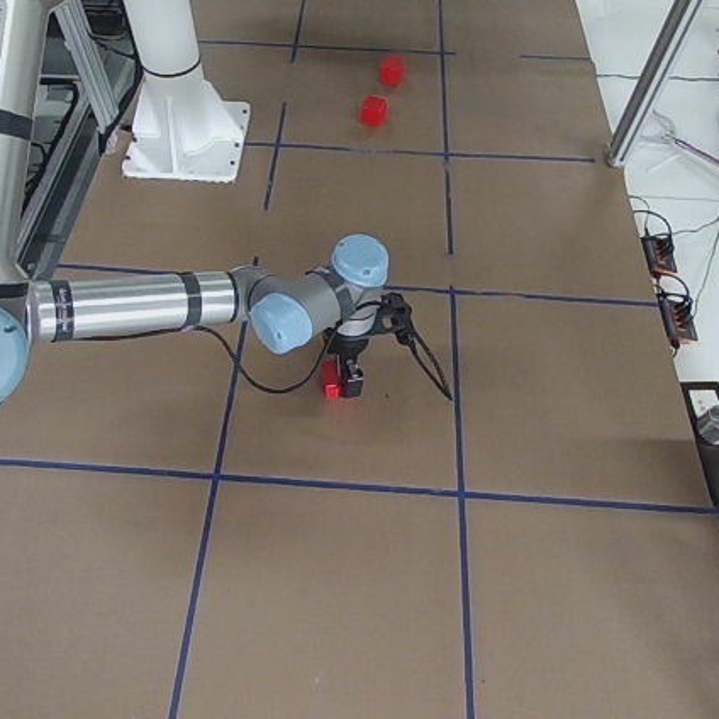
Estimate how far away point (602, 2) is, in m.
2.02
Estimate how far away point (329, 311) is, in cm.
81.1
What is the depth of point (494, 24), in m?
1.78
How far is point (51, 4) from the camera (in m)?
0.58
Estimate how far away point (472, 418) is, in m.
1.08
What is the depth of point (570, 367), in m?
1.15
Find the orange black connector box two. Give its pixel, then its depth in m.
(675, 307), 1.297 m
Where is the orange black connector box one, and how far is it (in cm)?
(658, 248), 138.7 cm
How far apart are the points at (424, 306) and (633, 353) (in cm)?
39.1
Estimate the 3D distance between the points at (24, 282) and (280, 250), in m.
0.73
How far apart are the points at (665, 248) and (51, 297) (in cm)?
124.0
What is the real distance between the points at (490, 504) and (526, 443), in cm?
12.8
